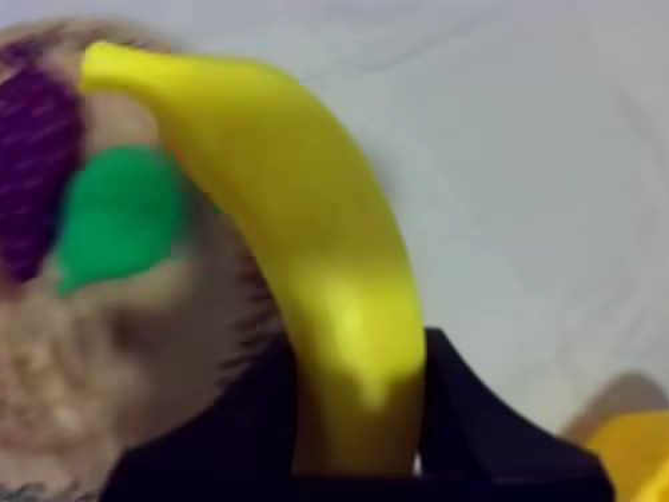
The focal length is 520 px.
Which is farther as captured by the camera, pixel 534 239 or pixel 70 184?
pixel 534 239

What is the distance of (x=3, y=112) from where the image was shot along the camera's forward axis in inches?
8.73

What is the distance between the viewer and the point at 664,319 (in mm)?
372

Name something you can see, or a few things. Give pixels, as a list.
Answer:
- banana (327, 254)

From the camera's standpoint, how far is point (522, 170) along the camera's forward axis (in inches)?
13.58

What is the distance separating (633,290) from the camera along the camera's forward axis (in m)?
0.364

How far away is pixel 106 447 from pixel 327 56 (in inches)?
10.68

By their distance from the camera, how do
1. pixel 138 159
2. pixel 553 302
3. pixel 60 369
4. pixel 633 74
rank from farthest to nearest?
pixel 633 74
pixel 553 302
pixel 60 369
pixel 138 159

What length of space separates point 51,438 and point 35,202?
0.132 m

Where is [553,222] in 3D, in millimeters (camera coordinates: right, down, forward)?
(156, -21, 348)

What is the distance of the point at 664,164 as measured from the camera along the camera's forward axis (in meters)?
0.385

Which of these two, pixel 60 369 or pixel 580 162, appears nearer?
pixel 60 369

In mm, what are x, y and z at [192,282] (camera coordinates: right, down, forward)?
(-78, 17, 280)

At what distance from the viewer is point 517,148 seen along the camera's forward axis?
346 mm

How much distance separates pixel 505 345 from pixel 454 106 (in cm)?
16.5

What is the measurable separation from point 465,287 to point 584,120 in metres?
0.173

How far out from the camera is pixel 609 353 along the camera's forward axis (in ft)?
1.158

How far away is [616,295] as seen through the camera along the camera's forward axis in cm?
35.8
